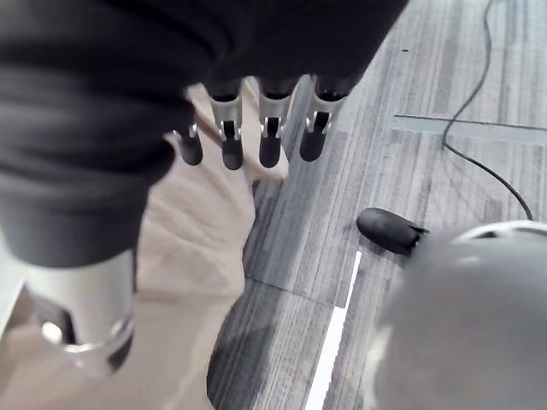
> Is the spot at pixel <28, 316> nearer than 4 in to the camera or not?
no
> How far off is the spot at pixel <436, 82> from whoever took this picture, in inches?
The depth is 26.0 in.
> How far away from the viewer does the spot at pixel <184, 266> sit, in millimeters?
Its depth is about 323 mm.
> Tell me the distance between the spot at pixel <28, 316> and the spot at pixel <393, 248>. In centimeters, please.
roughly 56.6 cm
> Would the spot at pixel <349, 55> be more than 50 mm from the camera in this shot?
yes
